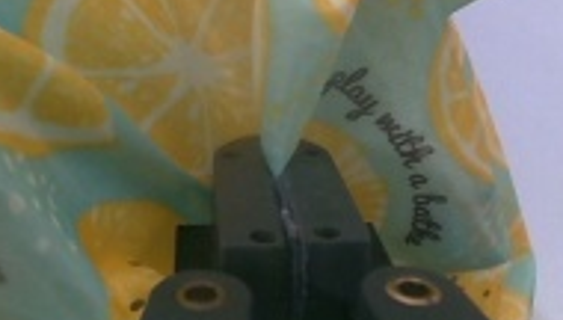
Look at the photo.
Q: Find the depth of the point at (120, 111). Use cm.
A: Looks like 11.5 cm.
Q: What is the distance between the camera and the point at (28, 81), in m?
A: Roughly 0.093 m from the viewpoint.
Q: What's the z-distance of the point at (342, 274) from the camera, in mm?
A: Looks like 87 mm.
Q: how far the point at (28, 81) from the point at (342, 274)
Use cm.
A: 5.4 cm
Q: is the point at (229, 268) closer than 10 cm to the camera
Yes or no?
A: yes
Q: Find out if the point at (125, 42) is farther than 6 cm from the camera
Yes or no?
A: yes
